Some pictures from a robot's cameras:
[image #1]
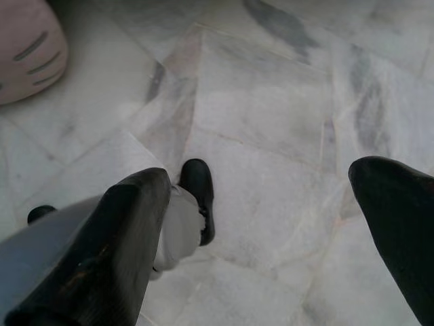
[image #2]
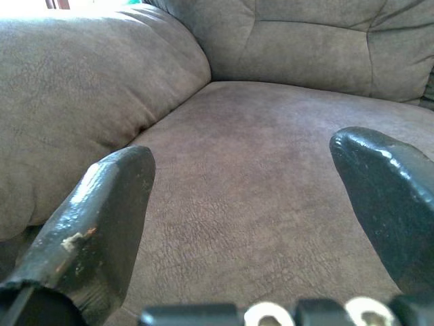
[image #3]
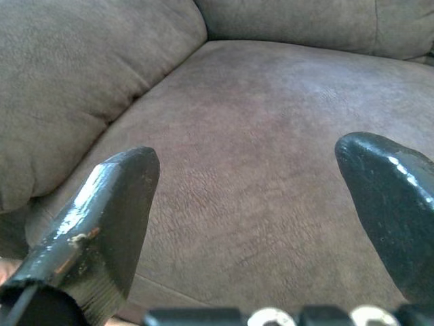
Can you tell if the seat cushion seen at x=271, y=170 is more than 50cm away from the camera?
No
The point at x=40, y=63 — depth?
Approx. 27.1cm
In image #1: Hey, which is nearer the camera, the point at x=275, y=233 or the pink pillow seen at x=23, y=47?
The pink pillow seen at x=23, y=47
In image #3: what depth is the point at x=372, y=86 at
Approx. 37.8cm
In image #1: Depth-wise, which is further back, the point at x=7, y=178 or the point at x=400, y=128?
The point at x=400, y=128
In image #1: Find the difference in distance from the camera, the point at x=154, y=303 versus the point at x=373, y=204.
Approx. 53.5cm
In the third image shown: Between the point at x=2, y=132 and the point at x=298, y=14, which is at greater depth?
The point at x=298, y=14
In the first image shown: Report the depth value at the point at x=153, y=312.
Approx. 62.2cm
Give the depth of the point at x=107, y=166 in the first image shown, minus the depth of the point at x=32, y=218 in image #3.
33.6cm
